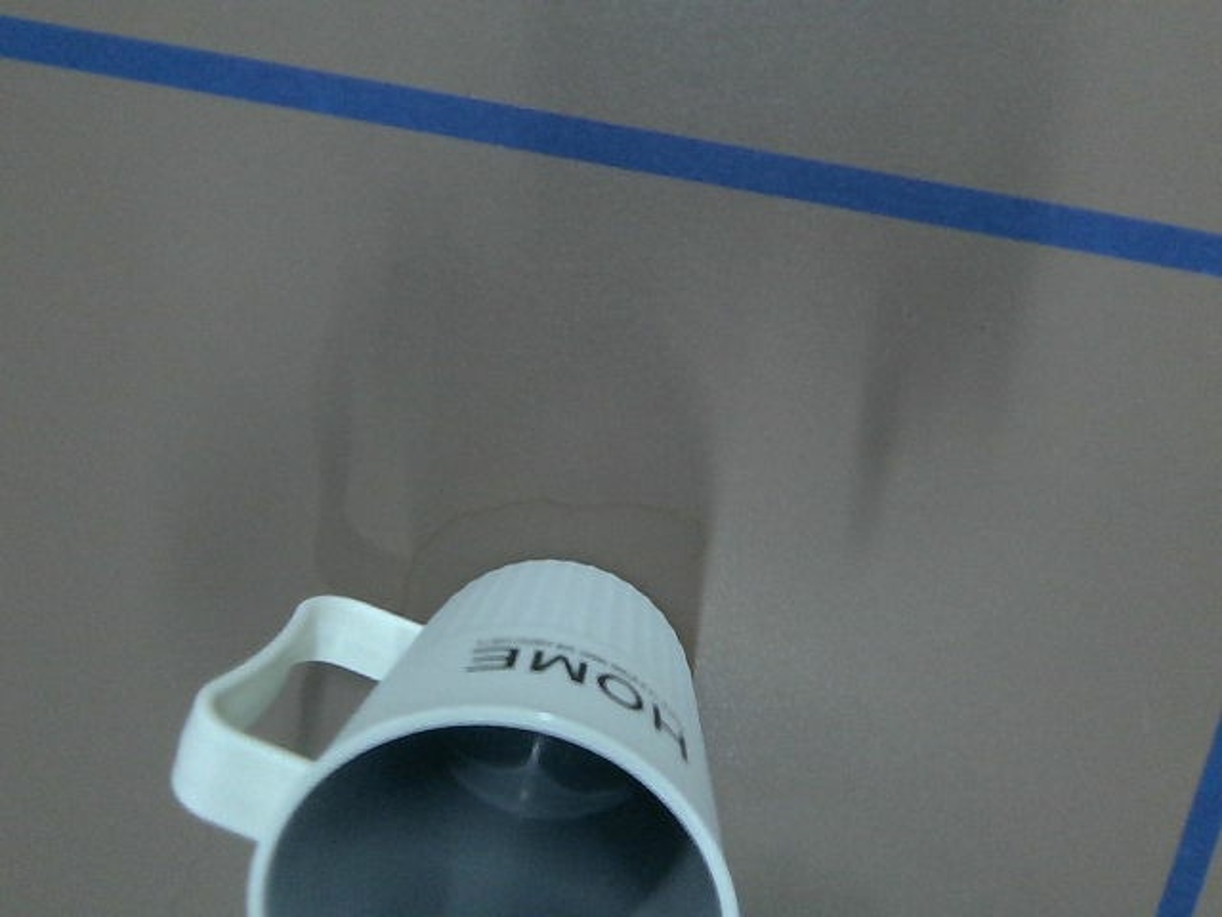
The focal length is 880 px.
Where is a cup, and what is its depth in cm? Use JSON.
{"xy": [520, 768], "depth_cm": 24.3}
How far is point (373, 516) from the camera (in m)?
0.239
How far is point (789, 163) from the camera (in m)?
0.219
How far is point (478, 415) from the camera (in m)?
0.233
